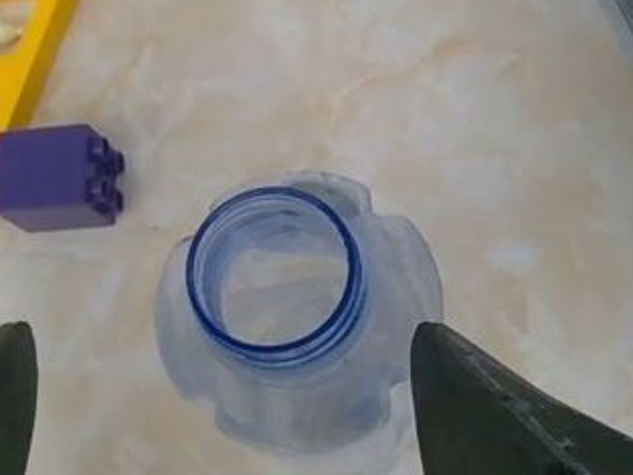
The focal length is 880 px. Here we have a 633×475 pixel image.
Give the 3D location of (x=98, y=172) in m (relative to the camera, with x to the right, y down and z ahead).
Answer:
(-0.083, -0.024, 0.325)

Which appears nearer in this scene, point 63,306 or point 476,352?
point 476,352

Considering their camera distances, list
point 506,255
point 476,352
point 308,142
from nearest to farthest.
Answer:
point 476,352 → point 506,255 → point 308,142

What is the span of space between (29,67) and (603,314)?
24.0 cm

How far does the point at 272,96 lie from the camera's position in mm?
347

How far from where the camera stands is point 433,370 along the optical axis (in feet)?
0.441

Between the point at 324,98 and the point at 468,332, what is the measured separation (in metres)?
0.106

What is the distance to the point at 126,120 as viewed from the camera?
35.4 cm

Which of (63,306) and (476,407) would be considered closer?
(476,407)

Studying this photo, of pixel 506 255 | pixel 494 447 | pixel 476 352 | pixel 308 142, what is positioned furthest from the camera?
pixel 308 142

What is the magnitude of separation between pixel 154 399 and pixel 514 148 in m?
0.162

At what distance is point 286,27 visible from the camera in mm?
354

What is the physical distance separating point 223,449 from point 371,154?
123 millimetres

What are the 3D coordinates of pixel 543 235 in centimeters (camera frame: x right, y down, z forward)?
(8.0, -0.1, 31.9)

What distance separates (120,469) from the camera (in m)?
0.319

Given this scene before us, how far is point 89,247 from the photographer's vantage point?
1.123ft

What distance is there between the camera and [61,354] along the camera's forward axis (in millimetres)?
333

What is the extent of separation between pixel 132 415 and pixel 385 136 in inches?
5.59

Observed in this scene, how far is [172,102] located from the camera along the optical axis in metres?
0.353

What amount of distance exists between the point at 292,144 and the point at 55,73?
4.30 inches

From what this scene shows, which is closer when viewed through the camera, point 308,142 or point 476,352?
point 476,352

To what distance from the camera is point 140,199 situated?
1.130ft

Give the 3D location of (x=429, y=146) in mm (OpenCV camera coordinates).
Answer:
(42, -34, 333)
